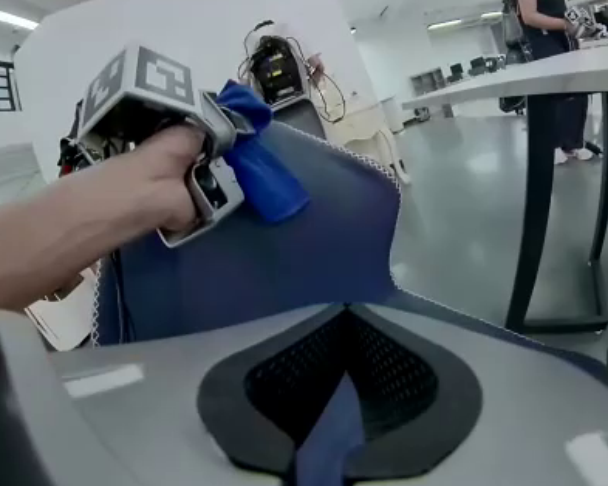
Seen from the camera, point (178, 157) lies at a depth of 0.18 metres.
Seen from the camera, point (546, 183) lies at a depth of 0.27 metres.
Seen from the camera, point (506, 152) lies at a depth of 1.47 metres.
Seen from the camera, point (395, 23) lies at a depth of 3.20 metres.
